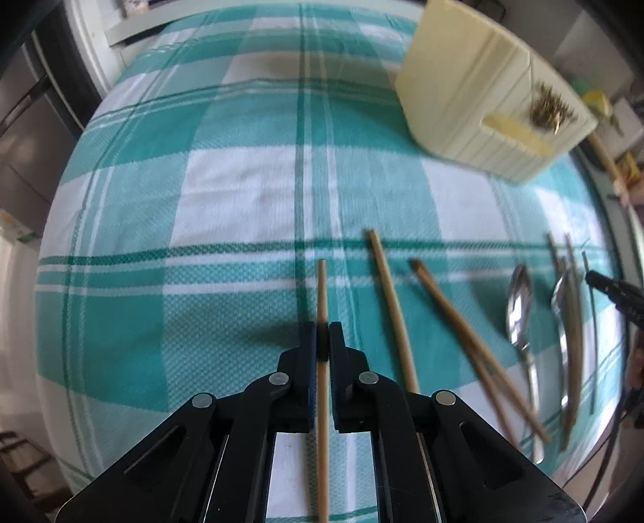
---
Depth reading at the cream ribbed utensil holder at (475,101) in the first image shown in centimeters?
around 11.5 cm
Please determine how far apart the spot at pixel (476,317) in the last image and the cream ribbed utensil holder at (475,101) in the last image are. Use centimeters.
around 14.8 cm
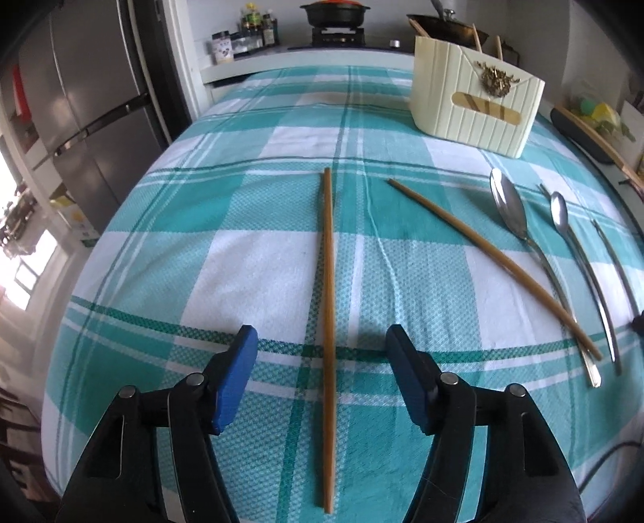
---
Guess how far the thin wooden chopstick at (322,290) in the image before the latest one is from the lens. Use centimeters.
around 13.4 cm
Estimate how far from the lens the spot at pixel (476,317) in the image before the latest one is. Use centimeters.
around 14.2 cm
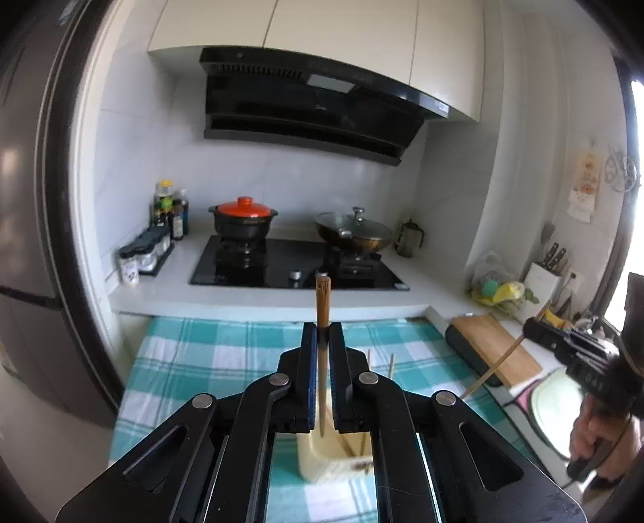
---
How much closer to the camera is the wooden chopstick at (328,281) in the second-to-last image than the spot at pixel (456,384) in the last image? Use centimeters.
39.8 cm
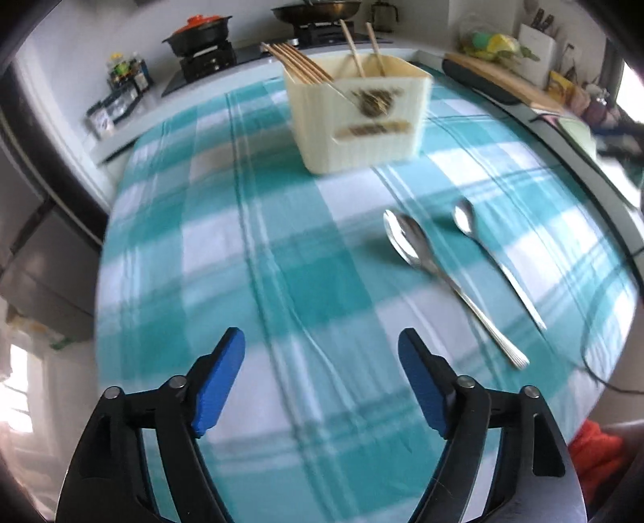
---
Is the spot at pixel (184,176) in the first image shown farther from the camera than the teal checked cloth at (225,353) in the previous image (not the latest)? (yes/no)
no
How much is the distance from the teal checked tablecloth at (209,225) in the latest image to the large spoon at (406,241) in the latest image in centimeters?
around 22.3 cm
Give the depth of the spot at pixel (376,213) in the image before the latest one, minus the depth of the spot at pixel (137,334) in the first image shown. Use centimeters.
114.3 cm
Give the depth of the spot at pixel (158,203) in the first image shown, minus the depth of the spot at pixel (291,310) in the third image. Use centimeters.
-53.8 cm
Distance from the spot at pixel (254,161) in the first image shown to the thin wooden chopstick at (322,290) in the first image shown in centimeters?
around 9.8 cm
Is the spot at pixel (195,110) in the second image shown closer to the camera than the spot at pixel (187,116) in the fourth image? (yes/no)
no
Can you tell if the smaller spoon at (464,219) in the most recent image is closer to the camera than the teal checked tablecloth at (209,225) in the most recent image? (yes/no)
yes
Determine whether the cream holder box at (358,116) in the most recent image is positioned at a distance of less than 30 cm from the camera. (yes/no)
yes
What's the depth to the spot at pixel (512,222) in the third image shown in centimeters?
around 81.5 cm
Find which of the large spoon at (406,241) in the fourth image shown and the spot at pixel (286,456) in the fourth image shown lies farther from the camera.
the large spoon at (406,241) in the fourth image shown
